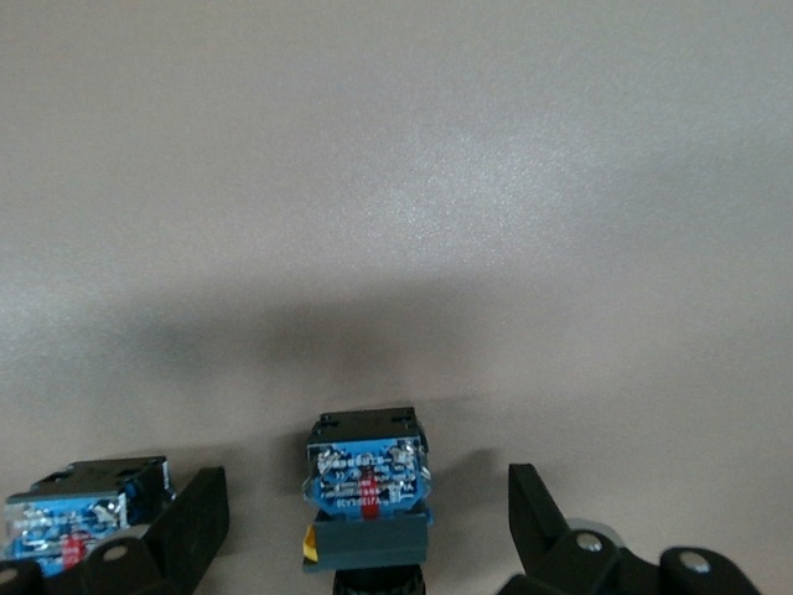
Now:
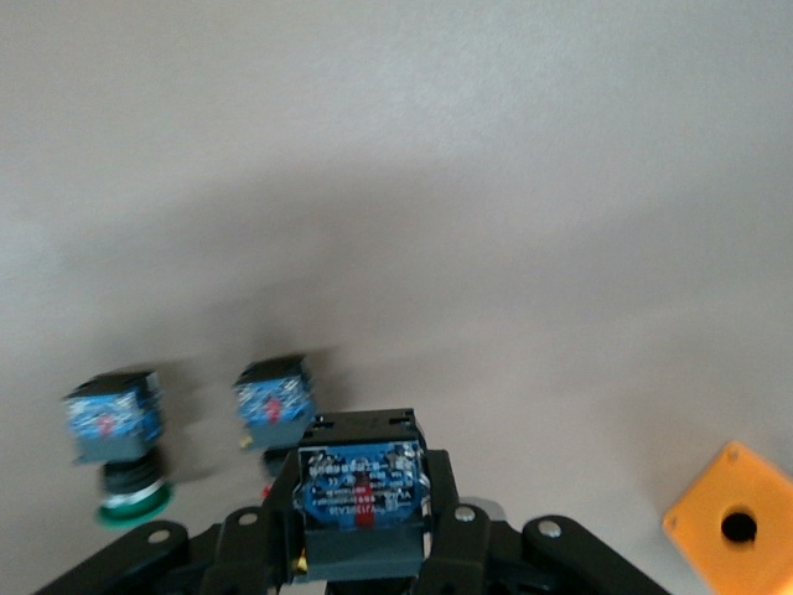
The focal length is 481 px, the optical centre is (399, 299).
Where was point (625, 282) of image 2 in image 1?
[689, 378]
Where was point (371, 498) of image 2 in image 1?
moved
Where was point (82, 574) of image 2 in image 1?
on the gripper
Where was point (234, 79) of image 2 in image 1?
[103, 17]
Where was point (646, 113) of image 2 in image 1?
[718, 119]
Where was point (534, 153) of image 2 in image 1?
[549, 163]
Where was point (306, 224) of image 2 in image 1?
[188, 243]
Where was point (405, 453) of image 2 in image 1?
moved
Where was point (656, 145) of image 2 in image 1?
[734, 168]
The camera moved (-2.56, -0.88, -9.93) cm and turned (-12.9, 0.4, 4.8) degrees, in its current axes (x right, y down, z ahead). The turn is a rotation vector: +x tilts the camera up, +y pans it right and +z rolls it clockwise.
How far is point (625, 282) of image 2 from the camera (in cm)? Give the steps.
Match in image 1: (689, 378)
Lens distortion: small
Corrected for the turn = (689, 378) rotated by (12.9, -0.4, -4.8) degrees = (684, 245)
Shift in x = 684 - 625 = 59 px
Pixels from centre = 684 - 399 = 285 px
Depth = (focal length * move right - pixels from centre * move ahead) / shift = (481 * (-2.56) - 285 * (-9.93)) / 59 = (-1231.36 - (-2830.05)) / 59 = 1598.69 / 59 = 27.1 cm
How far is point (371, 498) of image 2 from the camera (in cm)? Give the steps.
Match in image 1: it moved, so can't triangulate
Depth: about 13.2 cm
